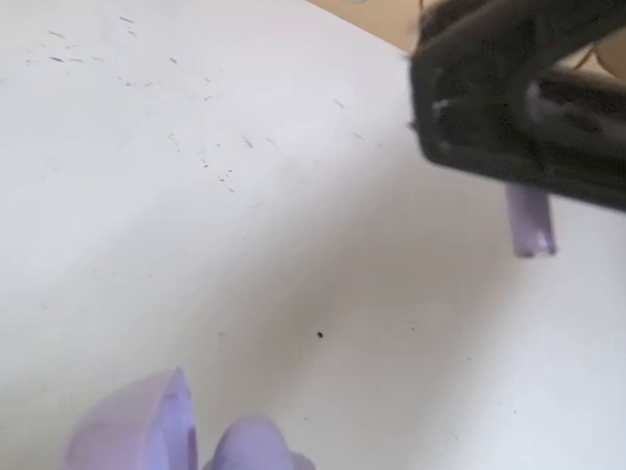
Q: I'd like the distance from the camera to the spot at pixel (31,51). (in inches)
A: 17.2 inches
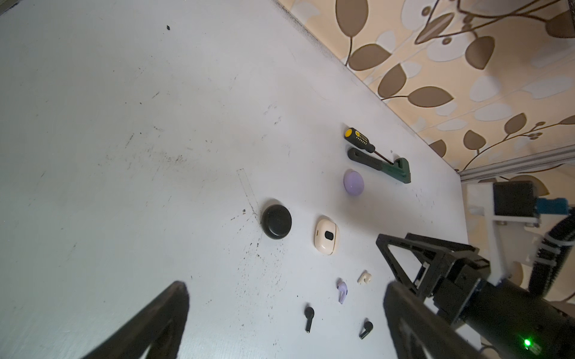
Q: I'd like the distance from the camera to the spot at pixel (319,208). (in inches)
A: 14.7 inches
